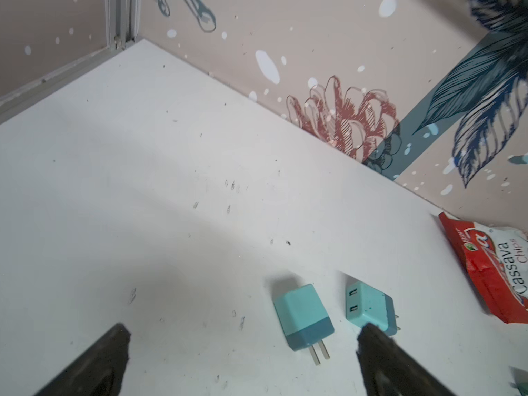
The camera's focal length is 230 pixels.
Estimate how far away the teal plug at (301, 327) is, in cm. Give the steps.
Physical size ≈ 4.5 cm
Edges: (284, 335), (329, 316)
Size in pixels = √((329 - 284)² + (335 - 316)²) = 49 px
Depth = focal length · physical size / size in pixels = 230 · 4.5 / 49 = 21.1 cm
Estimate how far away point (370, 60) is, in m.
0.406
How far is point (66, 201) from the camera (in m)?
0.213
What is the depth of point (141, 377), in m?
0.167
